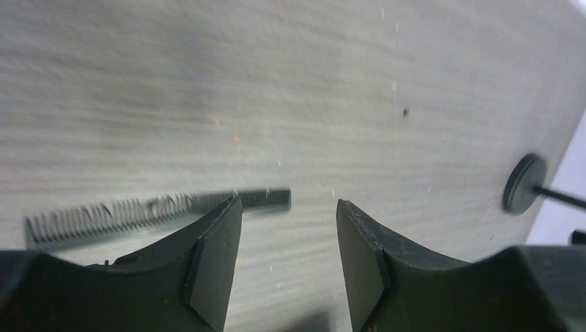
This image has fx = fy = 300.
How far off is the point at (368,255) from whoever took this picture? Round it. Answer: About 8 cm.
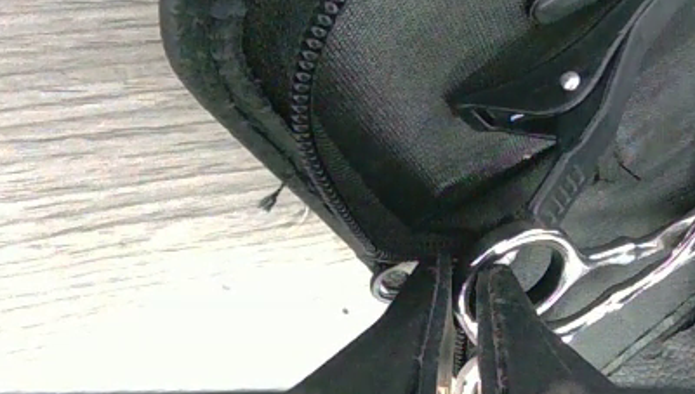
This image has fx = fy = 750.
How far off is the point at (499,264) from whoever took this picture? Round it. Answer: About 14 cm.
